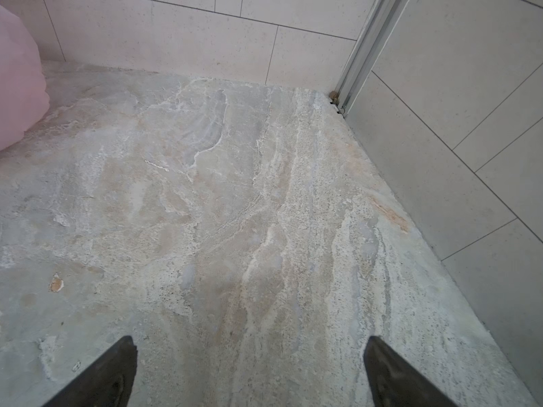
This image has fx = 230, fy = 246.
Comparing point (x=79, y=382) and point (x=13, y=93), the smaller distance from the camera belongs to point (x=79, y=382).
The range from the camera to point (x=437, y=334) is 20 cm.
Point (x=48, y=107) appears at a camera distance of 23 cm.
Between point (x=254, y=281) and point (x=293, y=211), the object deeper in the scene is point (x=293, y=211).
